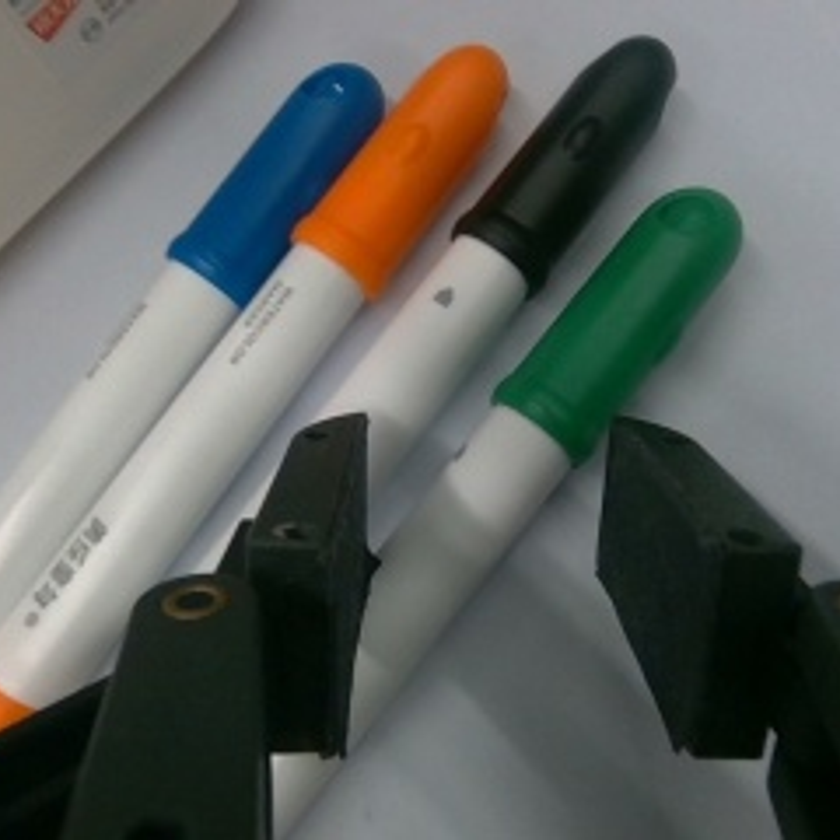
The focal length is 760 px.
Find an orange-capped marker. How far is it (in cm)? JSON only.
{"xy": [50, 649], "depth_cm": 11.1}
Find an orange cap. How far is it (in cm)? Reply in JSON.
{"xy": [365, 225], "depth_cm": 12.2}
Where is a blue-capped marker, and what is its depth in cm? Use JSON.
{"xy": [225, 253], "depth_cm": 12.4}
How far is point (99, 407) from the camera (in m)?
0.120
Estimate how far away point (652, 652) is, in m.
0.081
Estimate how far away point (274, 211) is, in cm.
12.6
